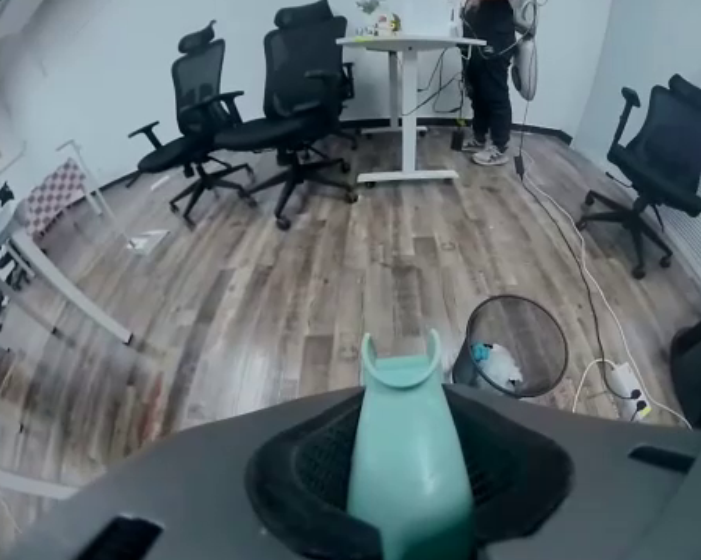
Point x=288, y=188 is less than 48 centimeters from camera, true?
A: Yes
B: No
B
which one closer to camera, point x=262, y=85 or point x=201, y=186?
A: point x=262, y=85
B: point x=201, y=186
B
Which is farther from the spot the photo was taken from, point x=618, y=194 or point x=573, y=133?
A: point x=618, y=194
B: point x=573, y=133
B
